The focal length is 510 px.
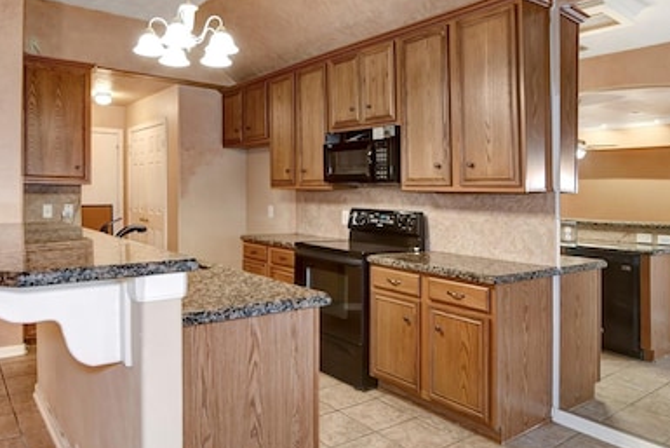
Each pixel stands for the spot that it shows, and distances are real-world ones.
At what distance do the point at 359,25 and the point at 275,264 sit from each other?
80.2 inches

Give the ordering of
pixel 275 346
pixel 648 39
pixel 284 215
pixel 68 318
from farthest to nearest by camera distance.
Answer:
pixel 284 215, pixel 648 39, pixel 275 346, pixel 68 318

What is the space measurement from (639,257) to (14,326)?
14.4 feet

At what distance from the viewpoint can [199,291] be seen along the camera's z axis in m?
1.89

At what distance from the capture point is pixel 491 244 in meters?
3.34

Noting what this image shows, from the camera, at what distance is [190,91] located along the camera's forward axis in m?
5.21

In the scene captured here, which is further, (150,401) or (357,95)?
(357,95)

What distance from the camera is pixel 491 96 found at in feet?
9.60

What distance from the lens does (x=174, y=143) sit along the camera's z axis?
5.26 meters

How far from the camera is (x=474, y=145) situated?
120 inches

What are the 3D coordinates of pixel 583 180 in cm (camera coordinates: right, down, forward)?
(270, -50, 576)

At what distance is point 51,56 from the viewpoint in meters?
4.17

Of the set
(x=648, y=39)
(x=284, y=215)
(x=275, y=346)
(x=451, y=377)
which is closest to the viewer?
(x=275, y=346)

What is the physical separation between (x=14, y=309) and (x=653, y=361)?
347 centimetres

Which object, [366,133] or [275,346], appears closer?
[275,346]

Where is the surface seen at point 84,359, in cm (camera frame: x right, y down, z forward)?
(-74, 39, 146)

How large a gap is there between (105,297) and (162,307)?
177 millimetres

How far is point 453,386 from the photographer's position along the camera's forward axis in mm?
2917

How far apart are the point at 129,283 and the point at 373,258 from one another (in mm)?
2028

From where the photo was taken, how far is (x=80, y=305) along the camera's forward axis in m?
1.42

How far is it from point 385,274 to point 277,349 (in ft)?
4.87

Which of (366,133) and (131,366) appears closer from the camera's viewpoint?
(131,366)

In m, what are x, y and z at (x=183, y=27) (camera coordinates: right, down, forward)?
(-0.75, -0.97, 2.37)
